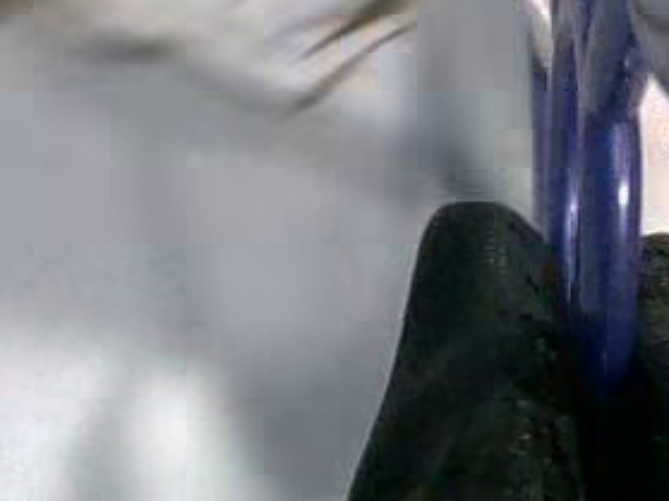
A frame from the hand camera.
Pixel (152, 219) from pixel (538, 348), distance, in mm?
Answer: 162 millimeters
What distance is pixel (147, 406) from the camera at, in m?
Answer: 0.194 meters
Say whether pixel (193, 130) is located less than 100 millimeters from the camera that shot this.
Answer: No
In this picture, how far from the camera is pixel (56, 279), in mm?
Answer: 203 millimeters
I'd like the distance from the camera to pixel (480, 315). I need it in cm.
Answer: 7.1 centimeters
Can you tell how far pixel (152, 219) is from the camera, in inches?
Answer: 8.7 inches
